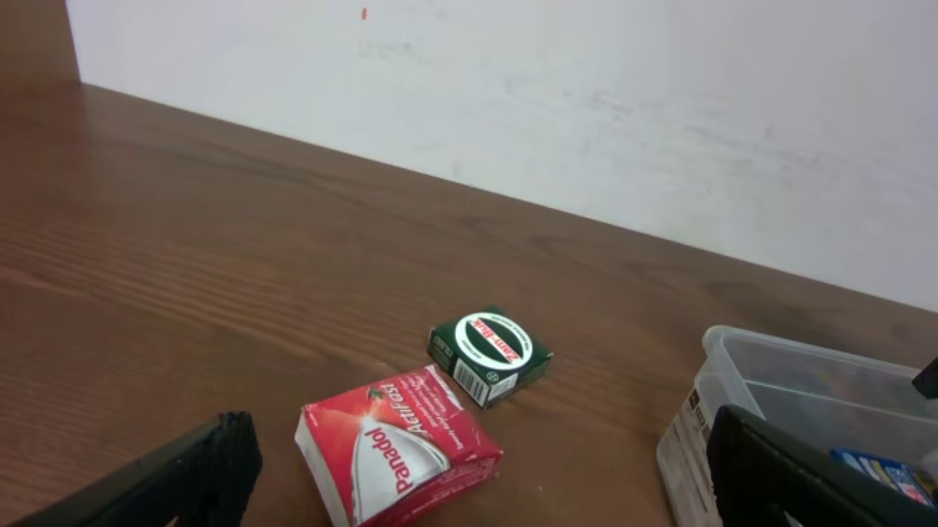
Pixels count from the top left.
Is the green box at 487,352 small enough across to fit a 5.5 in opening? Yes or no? Yes
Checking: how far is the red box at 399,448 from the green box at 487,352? 4.2 in
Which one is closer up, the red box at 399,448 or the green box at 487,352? The red box
